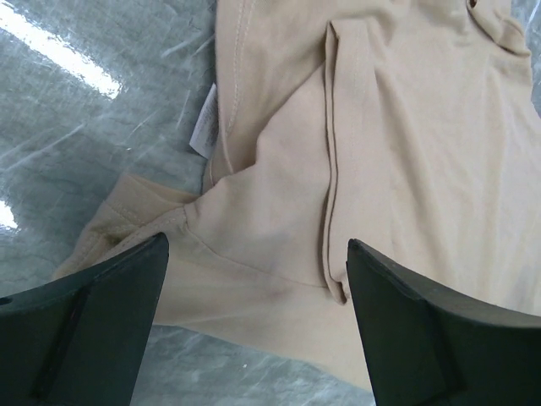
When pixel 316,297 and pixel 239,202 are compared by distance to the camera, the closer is pixel 239,202.
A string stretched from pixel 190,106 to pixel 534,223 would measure 443 millimeters.
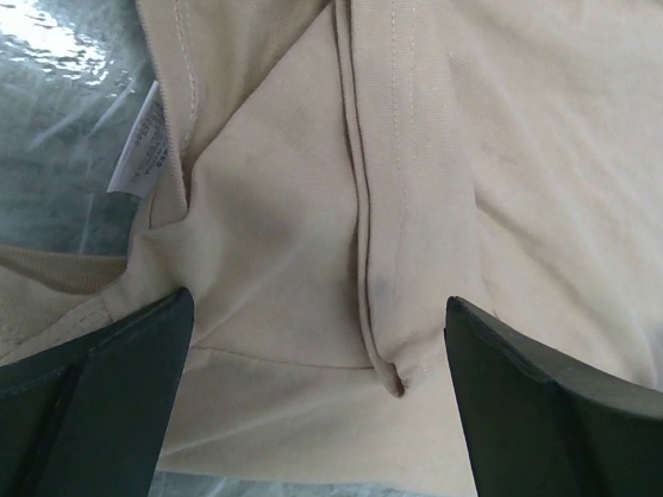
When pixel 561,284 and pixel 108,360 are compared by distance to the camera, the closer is pixel 108,360.
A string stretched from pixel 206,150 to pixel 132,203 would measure 28 millimeters.
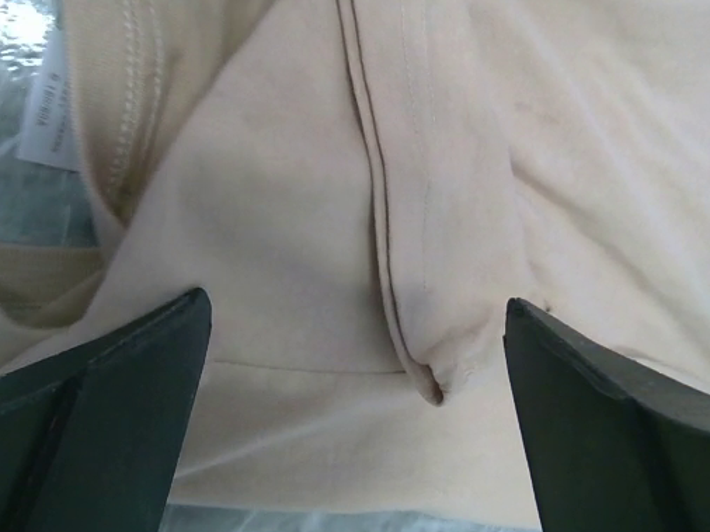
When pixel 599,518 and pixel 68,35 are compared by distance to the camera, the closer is pixel 599,518.
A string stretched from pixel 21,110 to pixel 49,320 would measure 52 millimeters.
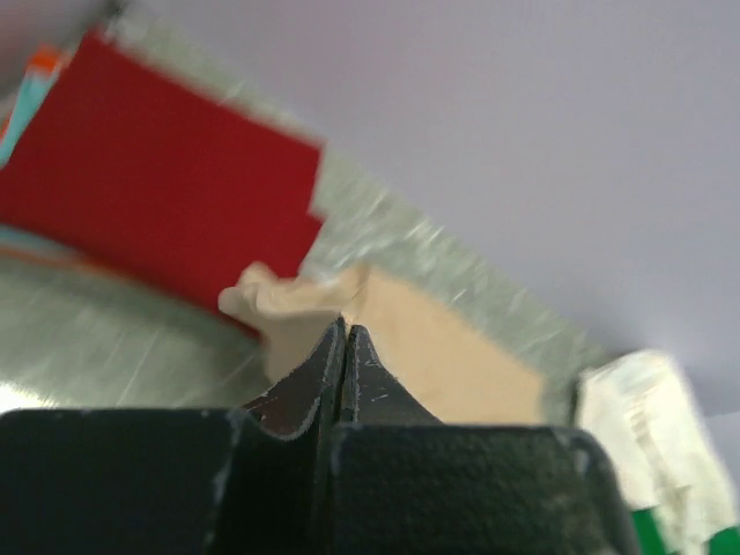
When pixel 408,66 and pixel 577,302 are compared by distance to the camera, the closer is pixel 408,66.
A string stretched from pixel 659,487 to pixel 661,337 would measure 238 millimeters.
